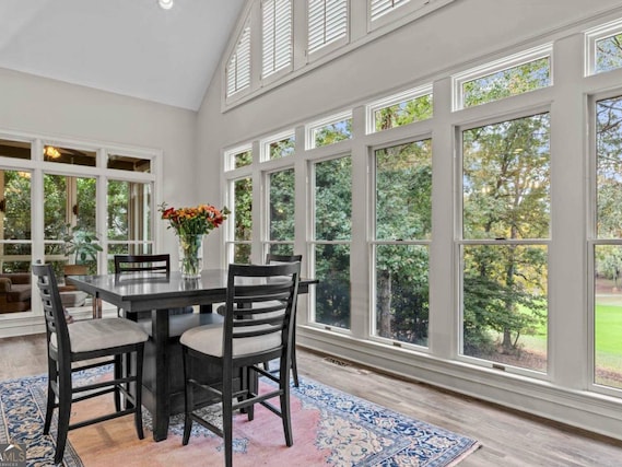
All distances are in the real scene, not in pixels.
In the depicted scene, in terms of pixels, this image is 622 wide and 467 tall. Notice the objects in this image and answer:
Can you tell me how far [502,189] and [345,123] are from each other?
180cm

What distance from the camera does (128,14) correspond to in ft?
17.1

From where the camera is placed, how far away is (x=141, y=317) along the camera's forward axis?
303cm

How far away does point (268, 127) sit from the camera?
5.18 m

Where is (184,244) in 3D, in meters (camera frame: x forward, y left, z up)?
(3.13, 0.95, -0.08)

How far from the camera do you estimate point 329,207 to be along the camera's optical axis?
4.57 metres

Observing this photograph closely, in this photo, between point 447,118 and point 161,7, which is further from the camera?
point 161,7

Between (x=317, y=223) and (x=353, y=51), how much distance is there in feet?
5.88

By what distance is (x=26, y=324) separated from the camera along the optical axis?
5.18 m

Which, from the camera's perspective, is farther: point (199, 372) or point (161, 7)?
point (161, 7)

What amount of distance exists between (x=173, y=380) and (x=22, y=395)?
143 centimetres

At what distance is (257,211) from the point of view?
542 cm

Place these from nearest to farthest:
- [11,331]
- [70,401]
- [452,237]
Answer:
[70,401], [452,237], [11,331]

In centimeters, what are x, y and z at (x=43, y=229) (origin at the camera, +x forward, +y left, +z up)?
(533, 342, 6)

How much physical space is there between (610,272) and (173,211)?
295 cm

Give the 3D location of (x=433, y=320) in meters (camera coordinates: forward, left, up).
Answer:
(3.48, -1.01, -0.72)

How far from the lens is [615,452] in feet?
7.70

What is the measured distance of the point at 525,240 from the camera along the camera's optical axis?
9.83 ft

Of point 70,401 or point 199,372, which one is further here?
point 199,372

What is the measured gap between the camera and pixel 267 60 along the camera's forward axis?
17.4 ft

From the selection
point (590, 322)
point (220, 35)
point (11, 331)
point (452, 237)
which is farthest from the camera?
point (220, 35)

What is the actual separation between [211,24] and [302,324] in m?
4.22

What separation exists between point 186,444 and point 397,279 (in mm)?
2261
